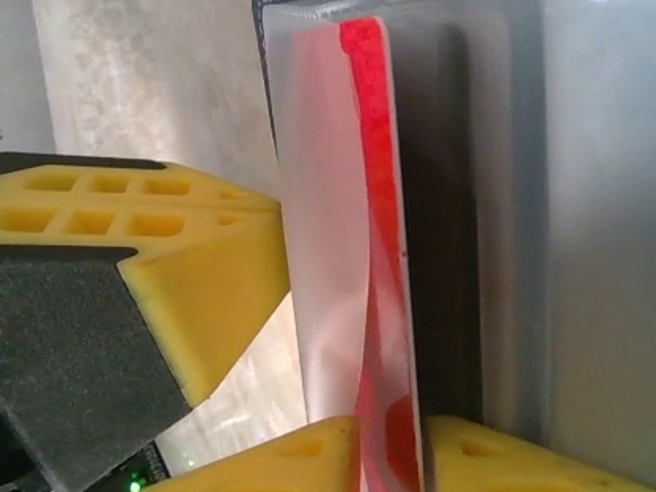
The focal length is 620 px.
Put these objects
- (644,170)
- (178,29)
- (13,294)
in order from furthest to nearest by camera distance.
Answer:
(178,29), (13,294), (644,170)

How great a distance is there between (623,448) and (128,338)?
8.5 centimetres

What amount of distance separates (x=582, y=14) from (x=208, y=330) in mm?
88

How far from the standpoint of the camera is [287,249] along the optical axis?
0.420ft

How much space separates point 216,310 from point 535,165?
7.1cm

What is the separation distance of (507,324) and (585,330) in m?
0.01

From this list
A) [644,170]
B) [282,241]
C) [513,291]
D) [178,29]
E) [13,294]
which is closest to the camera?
[644,170]

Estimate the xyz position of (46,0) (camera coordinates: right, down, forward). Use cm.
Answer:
(-18.1, -15.8, 40.7)

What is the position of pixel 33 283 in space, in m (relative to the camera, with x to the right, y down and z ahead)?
(-0.049, 0.006, 0.110)

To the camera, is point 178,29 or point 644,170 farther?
point 178,29

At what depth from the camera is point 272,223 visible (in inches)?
5.17

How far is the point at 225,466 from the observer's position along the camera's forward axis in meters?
0.08

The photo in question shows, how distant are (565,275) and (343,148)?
0.04m

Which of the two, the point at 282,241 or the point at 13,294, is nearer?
the point at 13,294

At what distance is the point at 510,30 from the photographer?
0.07 meters

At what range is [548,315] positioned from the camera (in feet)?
0.26

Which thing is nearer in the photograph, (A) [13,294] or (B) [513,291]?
(B) [513,291]

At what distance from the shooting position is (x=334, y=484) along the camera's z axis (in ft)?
0.23

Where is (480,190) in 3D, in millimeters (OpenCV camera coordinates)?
(21, -8, 85)

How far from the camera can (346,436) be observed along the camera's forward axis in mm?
84

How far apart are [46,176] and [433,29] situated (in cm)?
9.5

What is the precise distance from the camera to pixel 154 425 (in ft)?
0.42

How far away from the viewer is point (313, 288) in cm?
12.1
